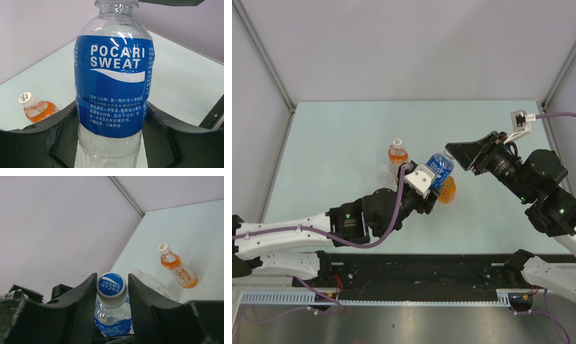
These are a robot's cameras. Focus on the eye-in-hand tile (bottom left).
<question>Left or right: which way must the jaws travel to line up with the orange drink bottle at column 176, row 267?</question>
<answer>Right.</answer>
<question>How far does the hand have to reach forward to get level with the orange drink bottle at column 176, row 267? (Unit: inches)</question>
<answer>Around 6 inches.</answer>
